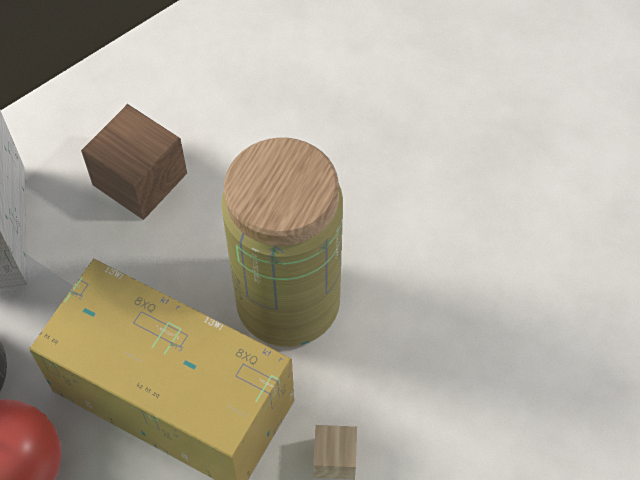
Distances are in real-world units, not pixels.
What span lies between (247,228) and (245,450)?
0.131m

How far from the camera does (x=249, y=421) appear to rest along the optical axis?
651 mm

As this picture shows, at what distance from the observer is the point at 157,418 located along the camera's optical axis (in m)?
0.653

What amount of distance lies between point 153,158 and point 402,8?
0.780 feet

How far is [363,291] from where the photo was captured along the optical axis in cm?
76.7

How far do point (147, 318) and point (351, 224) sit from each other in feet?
0.568

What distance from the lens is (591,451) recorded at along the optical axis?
28.19 inches

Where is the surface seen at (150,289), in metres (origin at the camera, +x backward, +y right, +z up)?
(-0.689, -0.099, -0.029)

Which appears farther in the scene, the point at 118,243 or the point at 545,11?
the point at 545,11

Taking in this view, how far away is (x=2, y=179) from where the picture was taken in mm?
729

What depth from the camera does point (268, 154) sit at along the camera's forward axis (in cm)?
64.0

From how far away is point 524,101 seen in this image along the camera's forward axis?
838 millimetres

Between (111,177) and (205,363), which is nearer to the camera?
(205,363)

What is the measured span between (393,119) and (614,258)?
0.181 meters

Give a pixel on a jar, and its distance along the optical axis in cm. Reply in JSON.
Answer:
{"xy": [284, 240], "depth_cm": 62.3}

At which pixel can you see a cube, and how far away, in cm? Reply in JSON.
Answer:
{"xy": [335, 452], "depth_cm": 69.0}

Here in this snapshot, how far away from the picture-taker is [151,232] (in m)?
0.788

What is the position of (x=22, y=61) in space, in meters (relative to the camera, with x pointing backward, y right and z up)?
(-1.355, -0.342, 0.205)

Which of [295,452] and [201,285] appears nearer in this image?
[295,452]
